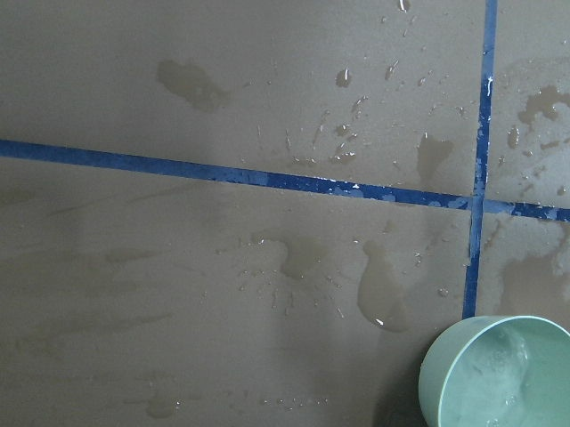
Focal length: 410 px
The point at (257, 212) is less than 70 centimetres from camera, true?
Answer: yes
What's the spatial distance between the point at (237, 204) and the point at (320, 69)? Use centimeters.
Answer: 10.9
At what distance from the camera does the point at (446, 58) appear? Use centimeters.
Answer: 30.6
What's the camera's distance to the point at (243, 321)? Use centimeters.
Answer: 27.4
What distance separates the point at (243, 321) from the point at (446, 58)? Use centimeters.
Answer: 24.0
